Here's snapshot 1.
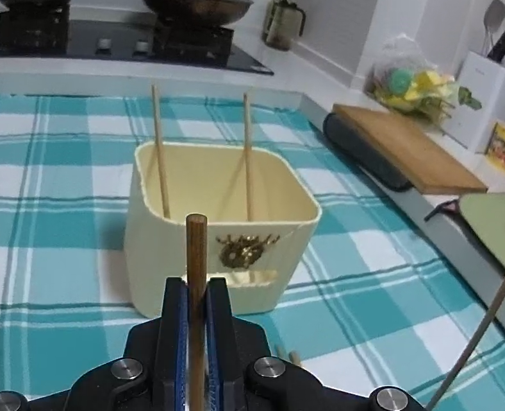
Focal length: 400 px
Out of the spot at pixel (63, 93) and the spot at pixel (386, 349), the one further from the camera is the spot at pixel (63, 93).
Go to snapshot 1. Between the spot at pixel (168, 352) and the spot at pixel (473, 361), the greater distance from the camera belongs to the spot at pixel (473, 361).
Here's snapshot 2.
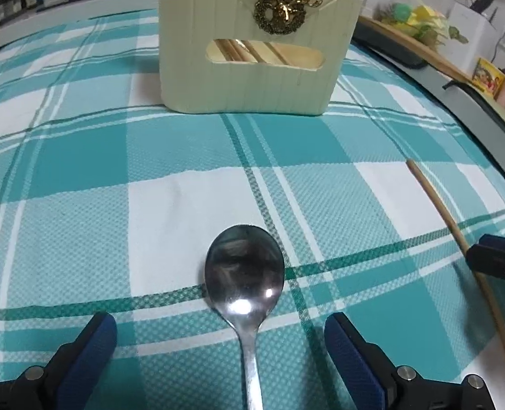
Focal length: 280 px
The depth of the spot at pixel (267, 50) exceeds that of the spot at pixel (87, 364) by 11.9 cm.
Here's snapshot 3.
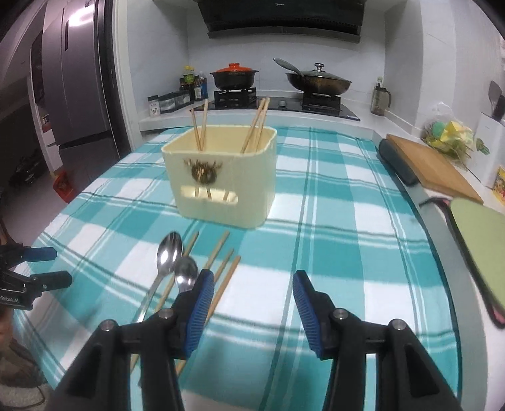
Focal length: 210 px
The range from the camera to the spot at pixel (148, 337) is 5.8 cm.
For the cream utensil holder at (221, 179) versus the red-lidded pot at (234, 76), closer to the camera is the cream utensil holder.
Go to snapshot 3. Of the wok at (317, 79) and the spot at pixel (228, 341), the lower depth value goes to the spot at pixel (228, 341).
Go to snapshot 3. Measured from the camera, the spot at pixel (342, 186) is 40.4 cm away.
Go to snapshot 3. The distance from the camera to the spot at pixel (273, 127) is 72.1 cm.
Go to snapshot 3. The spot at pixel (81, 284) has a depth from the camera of 21.8 cm.
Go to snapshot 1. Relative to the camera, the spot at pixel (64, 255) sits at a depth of 38.3 cm.
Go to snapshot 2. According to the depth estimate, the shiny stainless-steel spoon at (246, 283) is 11.4 cm from the camera.
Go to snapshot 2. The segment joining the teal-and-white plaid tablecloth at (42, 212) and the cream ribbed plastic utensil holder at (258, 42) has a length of 18.9 cm.
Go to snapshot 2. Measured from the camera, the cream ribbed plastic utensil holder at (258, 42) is 18.5 cm away.
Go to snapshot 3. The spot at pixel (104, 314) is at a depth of 18.7 cm.
